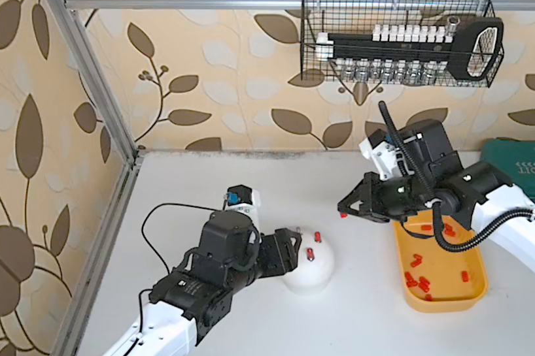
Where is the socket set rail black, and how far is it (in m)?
(470, 49), 0.855 m
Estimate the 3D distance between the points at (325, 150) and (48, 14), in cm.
67.0
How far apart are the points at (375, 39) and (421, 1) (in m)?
0.16
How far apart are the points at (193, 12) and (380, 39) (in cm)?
40.7
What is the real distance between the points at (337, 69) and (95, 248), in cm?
69.1
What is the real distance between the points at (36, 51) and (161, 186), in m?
0.40
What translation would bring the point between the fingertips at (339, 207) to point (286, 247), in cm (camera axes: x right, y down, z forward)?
-8.3, 6.1, -8.3
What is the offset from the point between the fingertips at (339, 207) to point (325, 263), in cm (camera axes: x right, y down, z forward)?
-2.5, 10.9, 10.3
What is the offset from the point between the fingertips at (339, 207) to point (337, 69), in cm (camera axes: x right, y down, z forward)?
-0.3, -25.2, 6.5
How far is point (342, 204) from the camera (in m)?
0.80
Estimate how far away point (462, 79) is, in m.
0.90
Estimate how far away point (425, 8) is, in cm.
93.7
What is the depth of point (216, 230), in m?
0.60
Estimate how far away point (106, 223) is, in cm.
115.5
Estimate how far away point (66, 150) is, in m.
1.00
